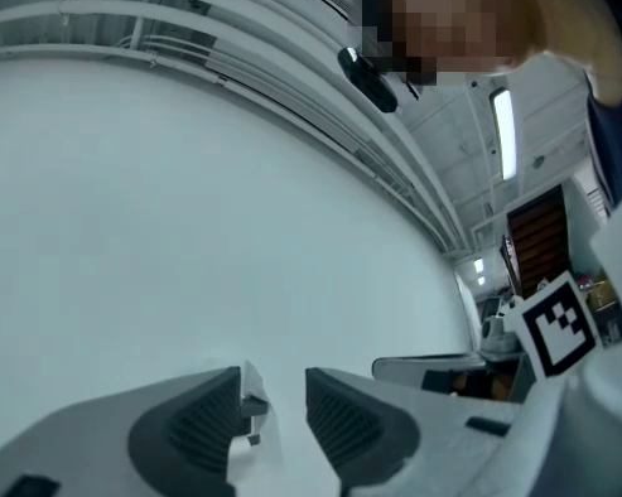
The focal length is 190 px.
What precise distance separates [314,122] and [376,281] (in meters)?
1.15

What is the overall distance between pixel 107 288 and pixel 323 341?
0.61m

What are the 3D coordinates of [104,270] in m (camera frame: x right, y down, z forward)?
(-0.435, 0.031, 0.263)

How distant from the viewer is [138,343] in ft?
0.84

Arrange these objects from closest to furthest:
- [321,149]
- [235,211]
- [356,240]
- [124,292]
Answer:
[124,292] < [235,211] < [356,240] < [321,149]

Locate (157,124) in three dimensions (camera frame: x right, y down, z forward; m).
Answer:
(-0.540, -0.489, 0.516)

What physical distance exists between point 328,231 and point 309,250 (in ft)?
0.64

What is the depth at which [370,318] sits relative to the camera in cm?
82.1

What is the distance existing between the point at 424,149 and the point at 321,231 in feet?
5.96

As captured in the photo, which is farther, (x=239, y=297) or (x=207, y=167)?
(x=207, y=167)

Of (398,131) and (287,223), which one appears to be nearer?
(287,223)

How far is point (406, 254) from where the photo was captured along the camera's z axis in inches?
63.40

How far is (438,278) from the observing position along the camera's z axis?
2.25 metres

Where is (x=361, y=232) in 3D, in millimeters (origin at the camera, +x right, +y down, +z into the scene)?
(297, -95, 1132)

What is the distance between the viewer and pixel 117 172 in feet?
1.19

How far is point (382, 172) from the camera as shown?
1.74 meters

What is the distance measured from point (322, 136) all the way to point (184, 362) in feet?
4.60

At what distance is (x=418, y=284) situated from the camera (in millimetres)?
1535

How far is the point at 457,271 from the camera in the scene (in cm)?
407.1

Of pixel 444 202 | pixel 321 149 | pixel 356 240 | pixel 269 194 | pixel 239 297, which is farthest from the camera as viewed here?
pixel 444 202

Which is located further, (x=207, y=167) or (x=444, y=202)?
(x=444, y=202)

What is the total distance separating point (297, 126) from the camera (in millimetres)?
1283

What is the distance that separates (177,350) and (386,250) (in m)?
1.29
